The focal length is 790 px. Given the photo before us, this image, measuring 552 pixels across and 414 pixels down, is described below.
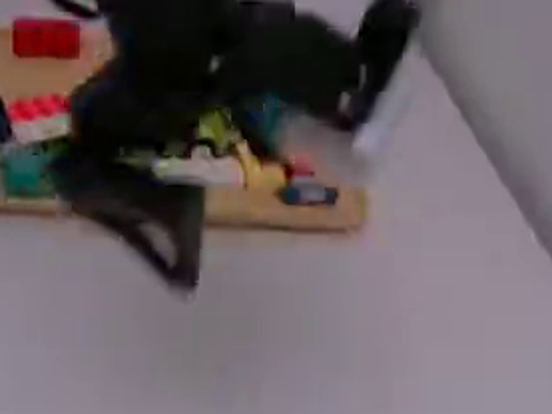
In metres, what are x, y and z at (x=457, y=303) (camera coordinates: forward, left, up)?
(0.595, -0.134, -0.071)

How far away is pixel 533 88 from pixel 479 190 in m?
0.112

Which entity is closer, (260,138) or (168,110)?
(168,110)

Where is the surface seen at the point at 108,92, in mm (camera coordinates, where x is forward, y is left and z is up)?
(319, 69, 48)

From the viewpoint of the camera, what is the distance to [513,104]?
2.508 ft

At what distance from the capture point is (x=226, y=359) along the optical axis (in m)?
0.510

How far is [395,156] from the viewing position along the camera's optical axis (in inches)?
28.87

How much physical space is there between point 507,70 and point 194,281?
1.690 feet

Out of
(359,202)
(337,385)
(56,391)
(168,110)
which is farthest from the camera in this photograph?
(359,202)

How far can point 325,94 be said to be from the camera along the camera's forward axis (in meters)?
0.312

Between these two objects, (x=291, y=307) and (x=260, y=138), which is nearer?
(x=260, y=138)

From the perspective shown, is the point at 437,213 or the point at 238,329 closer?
the point at 238,329

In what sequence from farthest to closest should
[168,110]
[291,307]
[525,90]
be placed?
[525,90], [291,307], [168,110]

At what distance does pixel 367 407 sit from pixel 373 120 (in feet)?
0.814

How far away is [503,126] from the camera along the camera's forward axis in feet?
2.568

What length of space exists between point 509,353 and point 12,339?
339 mm

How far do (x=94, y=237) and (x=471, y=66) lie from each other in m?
0.474

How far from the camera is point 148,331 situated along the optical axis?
0.514m

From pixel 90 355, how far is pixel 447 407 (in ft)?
0.757

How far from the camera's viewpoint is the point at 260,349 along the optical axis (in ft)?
1.712

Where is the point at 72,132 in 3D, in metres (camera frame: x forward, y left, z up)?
(0.330, 0.087, 0.032)

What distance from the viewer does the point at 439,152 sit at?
75.5cm

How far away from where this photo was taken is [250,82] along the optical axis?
321 mm
